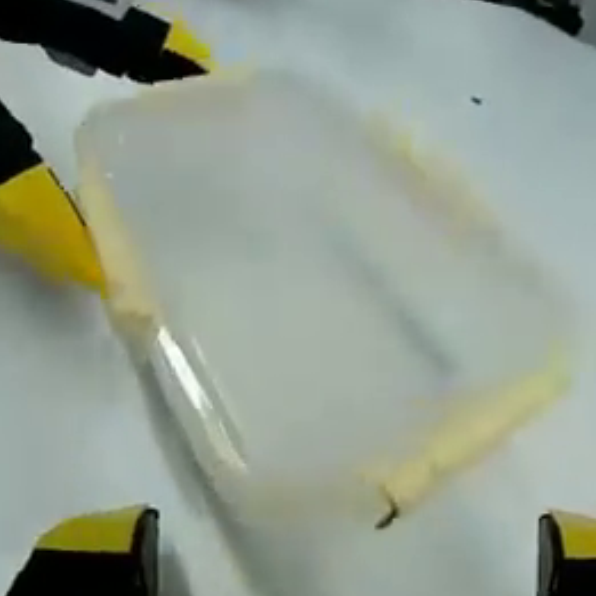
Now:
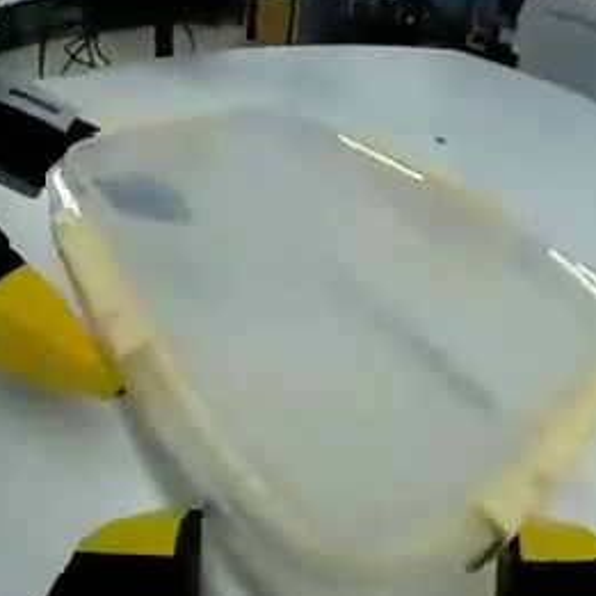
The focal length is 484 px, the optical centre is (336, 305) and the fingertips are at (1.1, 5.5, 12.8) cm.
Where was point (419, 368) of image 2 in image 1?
[391, 333]
